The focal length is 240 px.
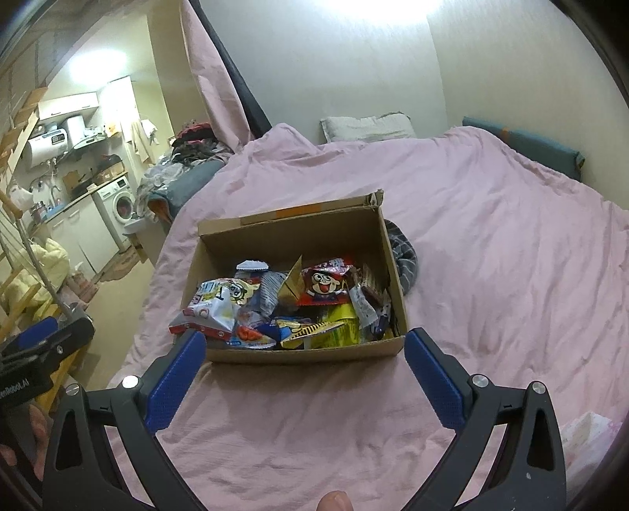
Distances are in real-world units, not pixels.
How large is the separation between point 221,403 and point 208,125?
4.050 ft

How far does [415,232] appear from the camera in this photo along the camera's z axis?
1.573 ft

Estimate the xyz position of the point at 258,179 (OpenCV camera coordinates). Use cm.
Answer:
(-17.2, -30.6, 86.0)

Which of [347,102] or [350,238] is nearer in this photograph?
[350,238]

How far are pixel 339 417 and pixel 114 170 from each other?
3257 mm

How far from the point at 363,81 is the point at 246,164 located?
46.46 inches

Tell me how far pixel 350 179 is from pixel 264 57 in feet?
4.11

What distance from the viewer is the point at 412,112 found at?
139.2cm

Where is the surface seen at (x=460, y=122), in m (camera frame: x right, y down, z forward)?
(1.084, -0.974, 1.222)

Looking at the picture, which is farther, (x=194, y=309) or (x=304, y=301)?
(x=304, y=301)

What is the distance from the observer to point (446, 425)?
0.06 m

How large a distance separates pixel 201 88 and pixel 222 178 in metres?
0.63

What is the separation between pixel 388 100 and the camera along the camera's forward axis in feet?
4.47

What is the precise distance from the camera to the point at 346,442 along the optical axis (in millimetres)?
206

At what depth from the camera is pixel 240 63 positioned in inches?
48.32

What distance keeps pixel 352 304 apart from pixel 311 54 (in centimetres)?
172.3

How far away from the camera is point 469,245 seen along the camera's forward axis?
0.40 meters

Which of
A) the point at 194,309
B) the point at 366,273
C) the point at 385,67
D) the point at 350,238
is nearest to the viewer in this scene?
the point at 194,309

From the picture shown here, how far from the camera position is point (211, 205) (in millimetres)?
650

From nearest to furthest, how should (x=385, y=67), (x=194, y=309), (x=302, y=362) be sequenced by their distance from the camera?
(x=194, y=309)
(x=302, y=362)
(x=385, y=67)

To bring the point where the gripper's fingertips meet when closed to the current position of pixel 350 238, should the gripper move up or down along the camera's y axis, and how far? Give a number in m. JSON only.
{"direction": "up", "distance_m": 0.073}

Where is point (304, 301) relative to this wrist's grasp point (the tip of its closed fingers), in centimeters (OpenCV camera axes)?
(-0.1, 1.5, 18.4)

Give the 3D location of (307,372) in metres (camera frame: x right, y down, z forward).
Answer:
(0.004, 0.144, 0.293)

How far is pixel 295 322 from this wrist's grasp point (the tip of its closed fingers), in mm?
170

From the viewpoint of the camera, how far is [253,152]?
0.92 m

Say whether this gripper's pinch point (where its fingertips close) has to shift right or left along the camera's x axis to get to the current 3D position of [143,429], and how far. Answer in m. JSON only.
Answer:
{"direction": "left", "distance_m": 0.046}

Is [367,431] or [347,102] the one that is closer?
[367,431]
